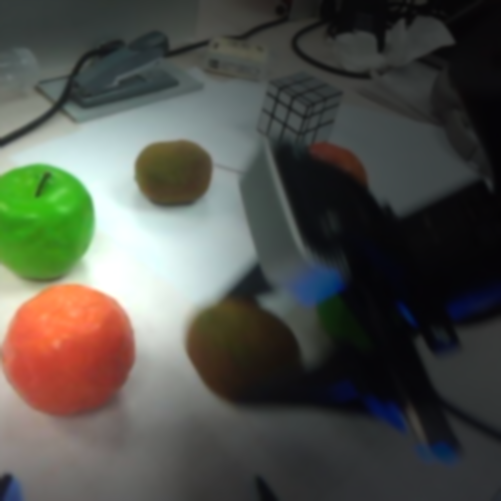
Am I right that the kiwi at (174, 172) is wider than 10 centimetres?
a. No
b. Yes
a
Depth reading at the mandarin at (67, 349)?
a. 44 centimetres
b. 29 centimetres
b
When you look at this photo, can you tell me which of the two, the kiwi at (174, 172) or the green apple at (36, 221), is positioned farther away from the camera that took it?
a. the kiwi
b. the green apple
a
